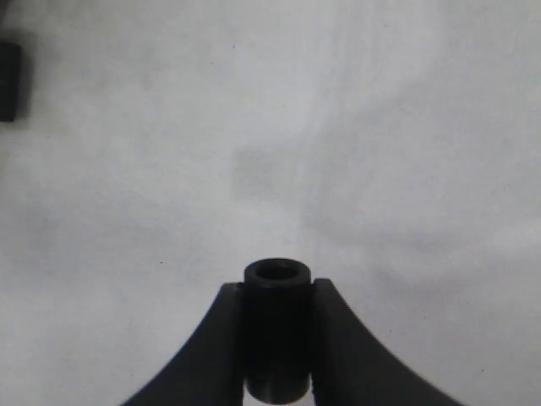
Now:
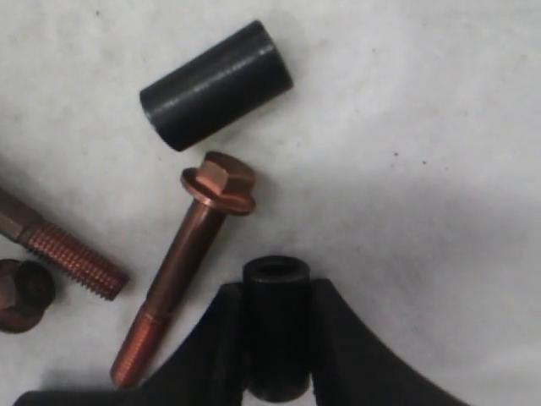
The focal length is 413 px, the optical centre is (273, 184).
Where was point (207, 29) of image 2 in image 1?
out of view
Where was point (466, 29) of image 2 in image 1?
out of view
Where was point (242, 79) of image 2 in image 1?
out of view
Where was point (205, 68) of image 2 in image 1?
out of view
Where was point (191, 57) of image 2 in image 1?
out of view
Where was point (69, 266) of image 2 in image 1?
out of view
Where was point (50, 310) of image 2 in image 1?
out of view
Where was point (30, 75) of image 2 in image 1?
out of view
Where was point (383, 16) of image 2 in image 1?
out of view
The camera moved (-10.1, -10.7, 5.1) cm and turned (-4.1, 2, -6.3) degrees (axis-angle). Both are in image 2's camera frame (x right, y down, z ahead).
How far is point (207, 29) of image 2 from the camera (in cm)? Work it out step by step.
Same point in image 1: out of view, so can't triangulate
Depth by eye ≈ 9.8 cm
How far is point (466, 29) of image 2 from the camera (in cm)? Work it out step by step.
Same point in image 1: out of view, so can't triangulate
Depth by eye ≈ 9.6 cm
